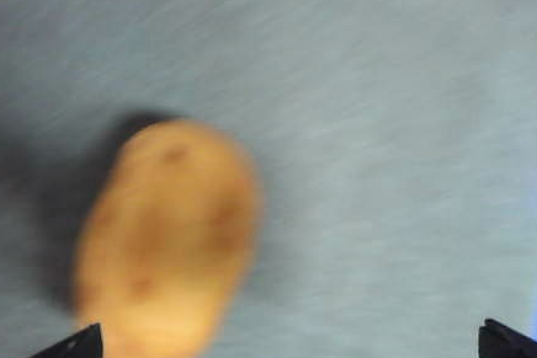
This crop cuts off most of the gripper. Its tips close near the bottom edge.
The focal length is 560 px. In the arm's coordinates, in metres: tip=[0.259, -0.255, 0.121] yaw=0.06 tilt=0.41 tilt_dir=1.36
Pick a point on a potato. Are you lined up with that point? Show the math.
Potato: at (166, 242)
Where the gripper would land: (263, 298)
Error right in the picture ≈ -0.036 m
Error up in the picture ≈ 0.024 m
Picture right, in the arm's axes = (cos(yaw), sin(yaw)) = (cos(0.06), sin(0.06)) = (0.998, 0.060)
Picture up, in the arm's axes = (-sin(yaw), cos(yaw)) = (-0.060, 0.998)
Move = error right × picture right + error up × picture up = -0.036 × (0.998, 0.060) + 0.024 × (-0.060, 0.998) = (-0.037, 0.022) m
Target = tip + move = (0.259, -0.255) + (-0.037, 0.022) = (0.222, -0.233) m
Length of the move = √((-0.037)² + 0.022²) = 0.043 m
Lined up (within 0.02 m)? 0.043 ≥ 0.02, so no
